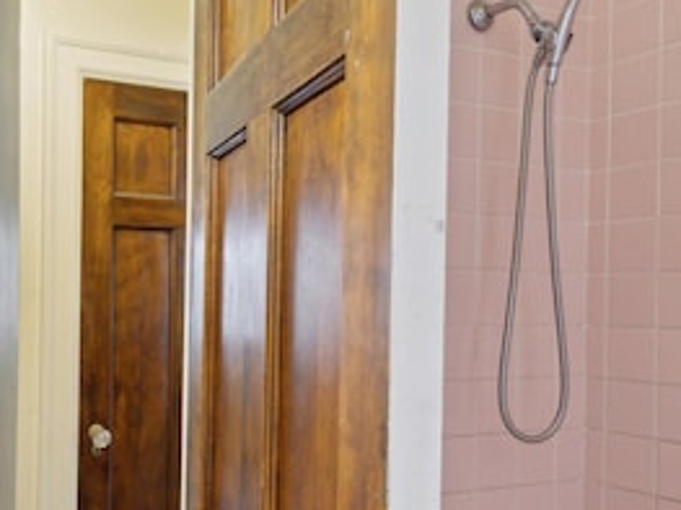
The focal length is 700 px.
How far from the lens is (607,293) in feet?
6.16

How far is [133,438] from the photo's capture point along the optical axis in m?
2.38

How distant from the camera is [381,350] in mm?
625

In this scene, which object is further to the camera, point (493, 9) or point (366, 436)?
point (493, 9)

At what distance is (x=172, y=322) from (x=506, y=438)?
1.25 meters

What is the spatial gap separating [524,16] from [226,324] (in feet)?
3.47

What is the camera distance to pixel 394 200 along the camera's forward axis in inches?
24.4

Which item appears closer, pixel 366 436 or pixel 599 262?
pixel 366 436

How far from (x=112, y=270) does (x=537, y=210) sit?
1.38 metres

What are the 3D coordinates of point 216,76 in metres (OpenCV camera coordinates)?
(-0.21, -0.29, 1.14)

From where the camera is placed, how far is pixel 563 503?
1.83m

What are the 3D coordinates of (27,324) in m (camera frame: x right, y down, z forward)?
(-1.06, 0.23, 2.18)

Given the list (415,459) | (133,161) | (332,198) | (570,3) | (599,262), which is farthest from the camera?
(133,161)

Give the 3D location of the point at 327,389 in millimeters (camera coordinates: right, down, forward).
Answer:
(-18, 141, 733)

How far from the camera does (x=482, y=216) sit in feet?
5.73

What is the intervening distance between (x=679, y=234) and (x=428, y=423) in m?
1.33

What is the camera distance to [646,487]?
69.7 inches

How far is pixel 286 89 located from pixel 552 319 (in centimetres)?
120

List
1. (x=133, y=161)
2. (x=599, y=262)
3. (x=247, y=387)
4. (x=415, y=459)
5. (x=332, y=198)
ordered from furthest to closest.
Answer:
1. (x=133, y=161)
2. (x=599, y=262)
3. (x=247, y=387)
4. (x=332, y=198)
5. (x=415, y=459)

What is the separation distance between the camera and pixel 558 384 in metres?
1.84

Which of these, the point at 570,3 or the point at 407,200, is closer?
the point at 407,200

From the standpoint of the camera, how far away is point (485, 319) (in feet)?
5.67

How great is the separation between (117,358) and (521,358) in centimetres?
133
